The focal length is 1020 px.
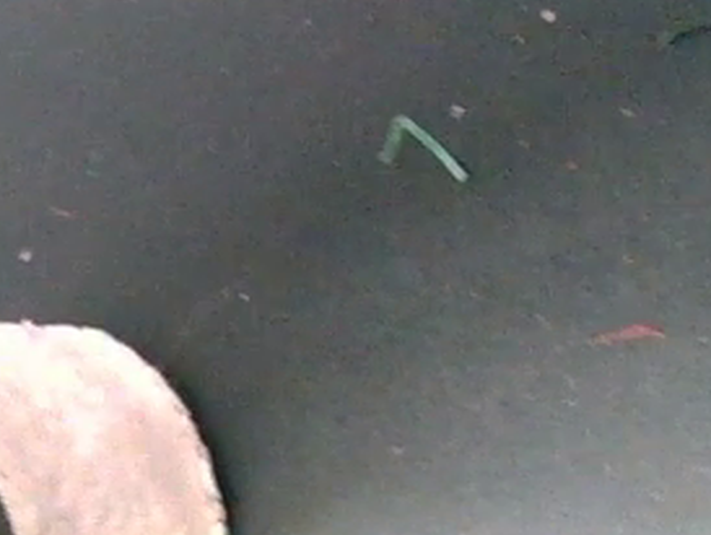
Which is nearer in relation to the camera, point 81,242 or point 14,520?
point 14,520

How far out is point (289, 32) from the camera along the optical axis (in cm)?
20.3

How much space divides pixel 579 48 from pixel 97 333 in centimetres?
11.9

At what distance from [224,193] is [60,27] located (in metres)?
0.059

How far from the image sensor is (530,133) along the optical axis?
0.592 feet

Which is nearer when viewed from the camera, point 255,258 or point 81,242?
point 255,258

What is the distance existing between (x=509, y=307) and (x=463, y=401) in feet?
0.065

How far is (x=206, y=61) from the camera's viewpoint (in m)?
0.213

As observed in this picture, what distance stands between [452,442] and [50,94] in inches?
4.86

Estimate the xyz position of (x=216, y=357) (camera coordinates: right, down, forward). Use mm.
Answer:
(-30, 19, 216)

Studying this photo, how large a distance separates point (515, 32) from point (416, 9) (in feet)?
0.064

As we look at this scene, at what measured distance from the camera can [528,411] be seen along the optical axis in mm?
183

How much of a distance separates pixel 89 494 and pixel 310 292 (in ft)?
0.194

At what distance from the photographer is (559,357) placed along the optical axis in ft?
0.591

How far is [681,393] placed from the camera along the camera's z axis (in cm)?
17.0

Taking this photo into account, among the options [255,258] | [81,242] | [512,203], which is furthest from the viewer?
[81,242]

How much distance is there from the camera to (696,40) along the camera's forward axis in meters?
0.166

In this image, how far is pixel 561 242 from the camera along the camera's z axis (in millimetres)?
179

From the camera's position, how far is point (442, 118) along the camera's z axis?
0.188m

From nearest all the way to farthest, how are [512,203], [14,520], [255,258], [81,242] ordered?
[14,520], [512,203], [255,258], [81,242]

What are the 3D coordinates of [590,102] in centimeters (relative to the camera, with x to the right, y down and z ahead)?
(3.9, -2.7, 17.5)

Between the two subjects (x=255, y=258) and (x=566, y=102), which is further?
(x=255, y=258)

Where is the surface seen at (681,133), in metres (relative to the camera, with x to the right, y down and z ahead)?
(0.052, -0.021, 0.168)
